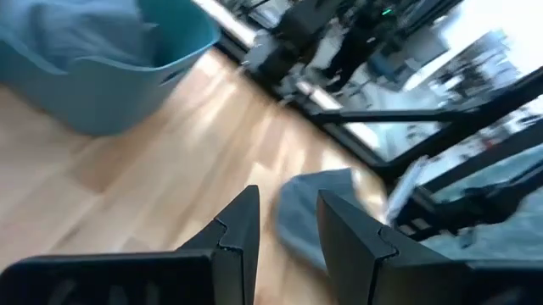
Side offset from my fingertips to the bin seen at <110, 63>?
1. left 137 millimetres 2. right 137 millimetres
1

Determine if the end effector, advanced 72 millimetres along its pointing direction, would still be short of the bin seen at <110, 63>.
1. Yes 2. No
1

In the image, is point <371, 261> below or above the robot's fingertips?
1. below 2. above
1

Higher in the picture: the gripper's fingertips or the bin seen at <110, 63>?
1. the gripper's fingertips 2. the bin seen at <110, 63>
2

